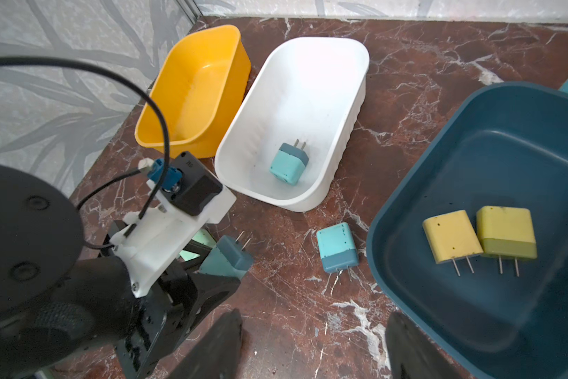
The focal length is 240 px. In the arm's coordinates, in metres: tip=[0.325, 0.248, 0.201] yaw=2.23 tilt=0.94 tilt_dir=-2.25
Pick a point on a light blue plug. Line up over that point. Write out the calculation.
Light blue plug: at (290, 161)
Going straight down, the gripper lands at: (365, 314)
Error right in the image ~ -0.083 m
Error up in the image ~ 0.178 m
Image right, in the arm's axes = (cos(yaw), sin(yaw)) = (cos(2.23), sin(2.23)) = (-0.612, 0.790)
Image up, in the arm's axes = (-sin(yaw), cos(yaw)) = (-0.790, -0.612)
Move = error right * image right + error up * image up = -0.083 * (-0.612, 0.790) + 0.178 * (-0.790, -0.612) = (-0.090, -0.175) m
Goal = tip + move = (0.325, 0.248) + (-0.090, -0.175) = (0.235, 0.073) m
Distance to move = sqrt((-0.090)**2 + (-0.175)**2) = 0.197 m
Lined up already (within 0.02 m)? 0.197 >= 0.02, so no
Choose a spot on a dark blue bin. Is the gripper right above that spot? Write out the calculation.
Dark blue bin: at (532, 148)
Going straight down, the gripper lands at: (365, 314)
Error right in the image ~ 0.205 m
Error up in the image ~ 0.161 m
Image right, in the arm's axes = (cos(yaw), sin(yaw)) = (cos(2.23), sin(2.23)) = (-0.612, 0.790)
Image up, in the arm's axes = (-sin(yaw), cos(yaw)) = (-0.790, -0.612)
Move = error right * image right + error up * image up = 0.205 * (-0.612, 0.790) + 0.161 * (-0.790, -0.612) = (-0.253, 0.063) m
Goal = tip + move = (0.325, 0.248) + (-0.253, 0.063) = (0.072, 0.311) m
Distance to move = sqrt((-0.253)**2 + 0.063**2) = 0.261 m
Lined up (within 0.02 m)? 0.261 >= 0.02, so no
